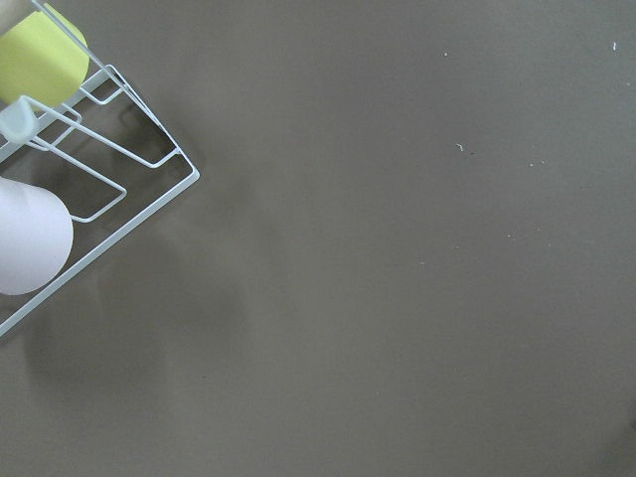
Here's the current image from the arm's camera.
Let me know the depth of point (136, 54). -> approx. 427 millimetres
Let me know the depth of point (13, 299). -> approx. 397 millimetres
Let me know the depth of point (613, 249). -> approx. 375 millimetres
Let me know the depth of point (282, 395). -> approx. 372 millimetres
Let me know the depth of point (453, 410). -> approx. 362 millimetres
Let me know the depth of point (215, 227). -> approx. 397 millimetres
